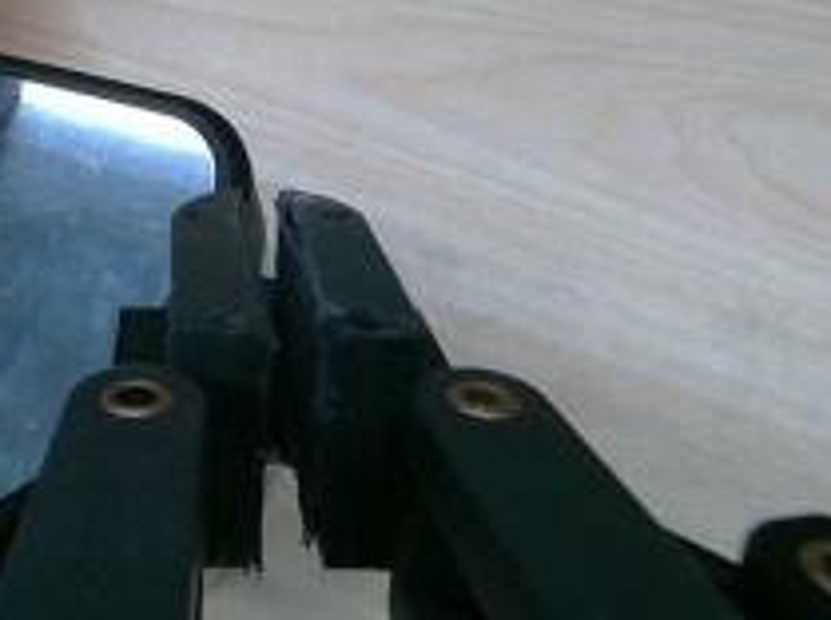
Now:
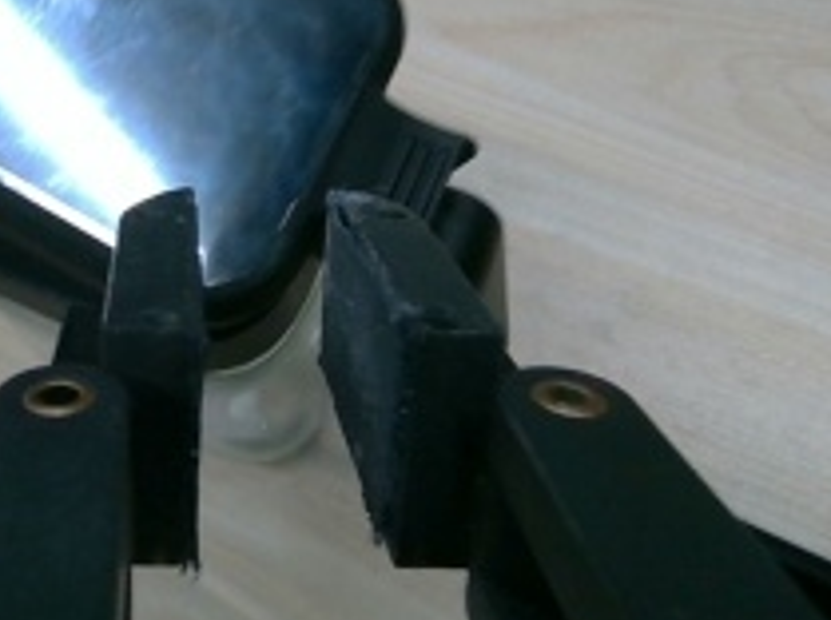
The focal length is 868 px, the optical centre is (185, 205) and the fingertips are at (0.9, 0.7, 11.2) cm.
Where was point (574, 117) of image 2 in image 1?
[505, 179]
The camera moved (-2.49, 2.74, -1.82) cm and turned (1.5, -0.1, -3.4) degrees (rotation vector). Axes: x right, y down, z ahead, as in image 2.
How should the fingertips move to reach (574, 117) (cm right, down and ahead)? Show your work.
Match in image 1: (505, 179)
Lens distortion: small
Corrected for the turn = (505, 179) rotated by (-1.5, 0.1, 3.4) degrees = (507, 221)
Disparity in y = 221 - 117 = 104 px
Pixels from centre = 221 - 205 = 16 px
Depth = (focal length * move down - pixels from centre * move ahead) / disparity = (868 * 2.74 - 16 * (-1.82)) / 104 = (2378.32 - (-29.12)) / 104 = 2407.44 / 104 = 23.1 cm
Right of the camera = (x - centre x) * depth / focal length = (574 - 185) * 23.1 / 868 = 10.4 cm
Down from the camera = (y - centre y) * depth / focal length = (117 - 205) * 23.1 / 868 = -2.3 cm
From the fingertips = (right, down, depth) - fingertips = (10.4, -2.3, 23.1) - (0.9, 0.7, 11.2) = (9.5, -3.0, 11.9) cm
If I closed now, would that point be between the fingertips? no
